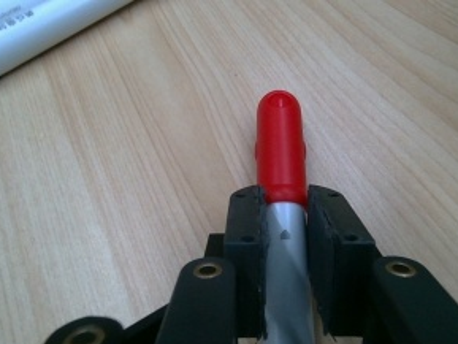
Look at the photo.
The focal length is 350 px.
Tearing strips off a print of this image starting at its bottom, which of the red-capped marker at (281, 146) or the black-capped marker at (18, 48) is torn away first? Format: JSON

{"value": "the red-capped marker"}

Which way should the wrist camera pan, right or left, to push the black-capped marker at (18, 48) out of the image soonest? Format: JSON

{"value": "right"}

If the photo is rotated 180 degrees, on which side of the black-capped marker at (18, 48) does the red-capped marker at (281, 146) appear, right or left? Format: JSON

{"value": "left"}

